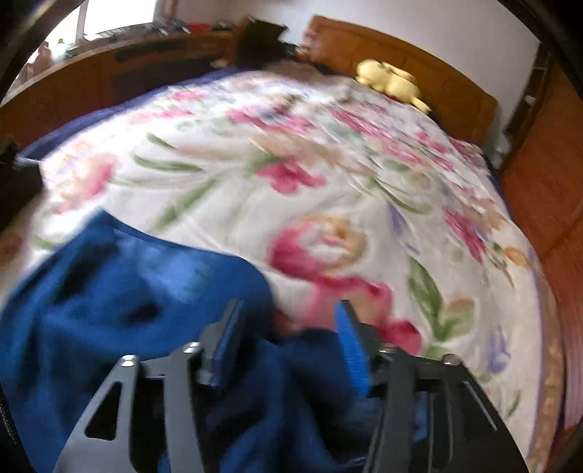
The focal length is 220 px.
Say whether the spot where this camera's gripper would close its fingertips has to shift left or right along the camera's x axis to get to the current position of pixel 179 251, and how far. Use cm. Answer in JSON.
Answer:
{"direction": "left", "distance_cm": 11.2}

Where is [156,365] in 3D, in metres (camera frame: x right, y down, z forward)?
(-0.050, 0.046, 0.064)

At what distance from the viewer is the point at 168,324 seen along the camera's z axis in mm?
151

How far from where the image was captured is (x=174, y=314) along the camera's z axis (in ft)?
0.521

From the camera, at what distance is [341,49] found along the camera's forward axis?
102.5 centimetres

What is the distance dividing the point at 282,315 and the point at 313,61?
58.81 inches

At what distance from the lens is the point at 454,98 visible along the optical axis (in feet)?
3.297

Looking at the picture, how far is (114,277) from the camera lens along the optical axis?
16.2 centimetres

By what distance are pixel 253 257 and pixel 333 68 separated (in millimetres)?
1415

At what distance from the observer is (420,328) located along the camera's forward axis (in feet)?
0.751

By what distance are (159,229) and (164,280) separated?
0.249 feet

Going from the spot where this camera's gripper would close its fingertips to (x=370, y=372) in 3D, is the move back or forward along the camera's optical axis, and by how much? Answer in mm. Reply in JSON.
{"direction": "back", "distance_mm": 60}

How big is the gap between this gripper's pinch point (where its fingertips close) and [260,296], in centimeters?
7.3

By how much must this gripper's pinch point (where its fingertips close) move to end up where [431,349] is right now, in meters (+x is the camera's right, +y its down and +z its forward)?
(0.164, 0.094, 0.087)

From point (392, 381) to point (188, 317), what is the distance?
5.99 inches

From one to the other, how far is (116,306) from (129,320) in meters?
0.018

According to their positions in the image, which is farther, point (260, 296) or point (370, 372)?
point (260, 296)

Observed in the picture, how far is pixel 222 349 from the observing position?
0.076 m

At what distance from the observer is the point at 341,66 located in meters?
1.083

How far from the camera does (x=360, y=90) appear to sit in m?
0.992

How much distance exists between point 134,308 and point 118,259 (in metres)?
0.063

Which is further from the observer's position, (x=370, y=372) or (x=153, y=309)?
(x=153, y=309)

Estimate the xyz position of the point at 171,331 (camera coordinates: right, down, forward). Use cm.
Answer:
(-9.2, 6.9, 14.7)

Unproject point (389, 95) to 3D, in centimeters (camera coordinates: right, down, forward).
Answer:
(54.3, -82.5, 102.1)
